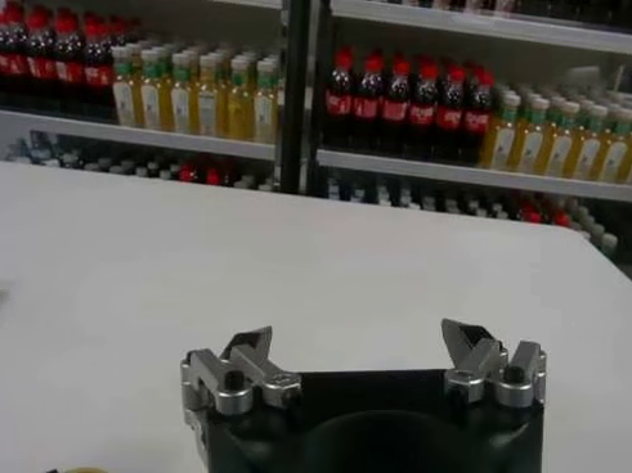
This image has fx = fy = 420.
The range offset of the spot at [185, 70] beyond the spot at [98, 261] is 0.64 m.
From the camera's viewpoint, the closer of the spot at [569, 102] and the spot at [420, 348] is the spot at [420, 348].
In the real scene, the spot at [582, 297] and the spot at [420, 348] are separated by 0.23 m, point to point.
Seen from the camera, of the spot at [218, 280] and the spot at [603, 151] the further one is the spot at [603, 151].
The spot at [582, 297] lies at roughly 0.45 m from the camera.
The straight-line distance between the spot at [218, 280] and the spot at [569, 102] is 1.01 m.
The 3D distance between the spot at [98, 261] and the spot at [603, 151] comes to 1.14 m.
